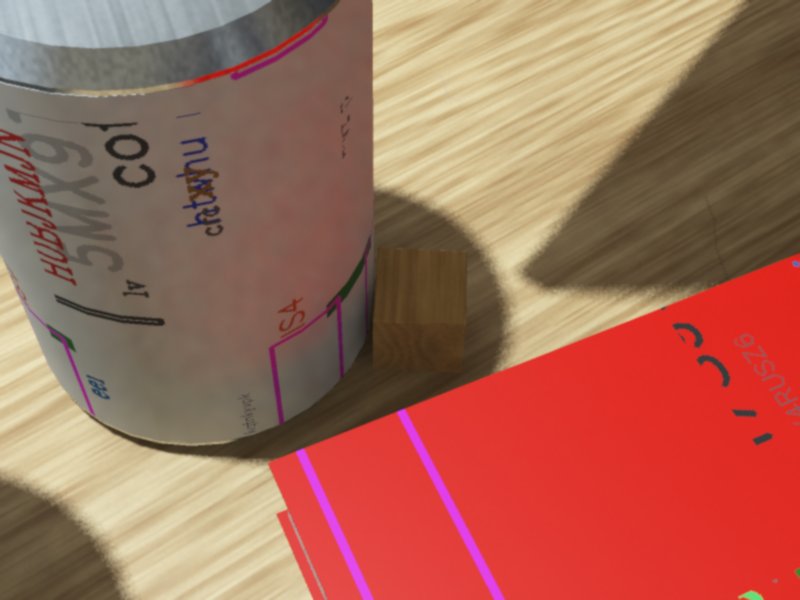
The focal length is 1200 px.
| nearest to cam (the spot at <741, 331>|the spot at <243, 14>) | The spot at <243, 14> |
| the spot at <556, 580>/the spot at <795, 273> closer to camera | The spot at <556, 580> |
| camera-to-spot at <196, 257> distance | 0.19 m |
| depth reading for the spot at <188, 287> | 0.20 m |
